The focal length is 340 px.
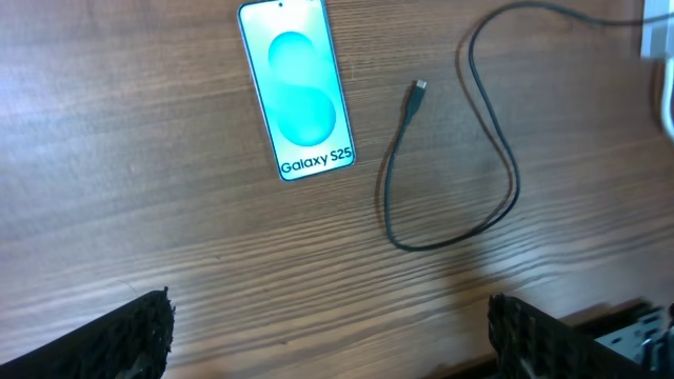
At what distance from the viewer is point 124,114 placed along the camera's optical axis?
0.26 m

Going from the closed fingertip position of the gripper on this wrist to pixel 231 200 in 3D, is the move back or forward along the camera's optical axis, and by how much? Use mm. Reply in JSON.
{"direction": "forward", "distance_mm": 202}

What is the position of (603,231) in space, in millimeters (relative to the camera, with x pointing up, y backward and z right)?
(-50, -417, 329)

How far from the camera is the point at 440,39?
31.8cm

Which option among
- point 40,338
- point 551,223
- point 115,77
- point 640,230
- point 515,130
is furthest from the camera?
point 640,230

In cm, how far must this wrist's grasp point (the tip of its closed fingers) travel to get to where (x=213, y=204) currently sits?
22.6

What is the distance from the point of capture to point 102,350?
6.9 centimetres

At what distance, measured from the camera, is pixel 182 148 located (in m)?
0.28

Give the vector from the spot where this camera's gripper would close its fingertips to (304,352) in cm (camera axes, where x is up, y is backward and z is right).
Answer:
(-13.0, -25.0, -3.2)

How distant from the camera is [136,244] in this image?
0.933 feet

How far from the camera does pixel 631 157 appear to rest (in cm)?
40.5

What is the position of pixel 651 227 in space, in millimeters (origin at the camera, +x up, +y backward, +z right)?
(-48, -438, 407)

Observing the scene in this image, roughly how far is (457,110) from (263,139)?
0.19 meters

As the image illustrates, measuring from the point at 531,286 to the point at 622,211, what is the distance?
0.15 metres

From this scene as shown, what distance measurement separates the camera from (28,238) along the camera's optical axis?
263mm

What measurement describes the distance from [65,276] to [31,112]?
0.428ft

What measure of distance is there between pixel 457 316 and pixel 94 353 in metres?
0.38

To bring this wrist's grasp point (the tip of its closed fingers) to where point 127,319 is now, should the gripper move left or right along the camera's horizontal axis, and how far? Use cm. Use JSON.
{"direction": "left", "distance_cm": 4.6}

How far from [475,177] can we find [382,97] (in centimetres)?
13.2

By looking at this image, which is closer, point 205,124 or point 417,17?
point 205,124

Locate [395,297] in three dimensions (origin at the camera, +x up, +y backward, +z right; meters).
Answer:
(-0.112, -0.359, 0.061)

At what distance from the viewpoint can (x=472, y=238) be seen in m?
0.37

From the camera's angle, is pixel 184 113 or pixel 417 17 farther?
pixel 417 17

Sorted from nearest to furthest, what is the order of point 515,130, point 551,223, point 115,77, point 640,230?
point 115,77 < point 515,130 < point 551,223 < point 640,230

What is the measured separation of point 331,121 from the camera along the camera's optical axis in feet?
0.98

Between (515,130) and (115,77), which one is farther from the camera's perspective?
(515,130)

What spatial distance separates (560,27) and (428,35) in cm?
15.2
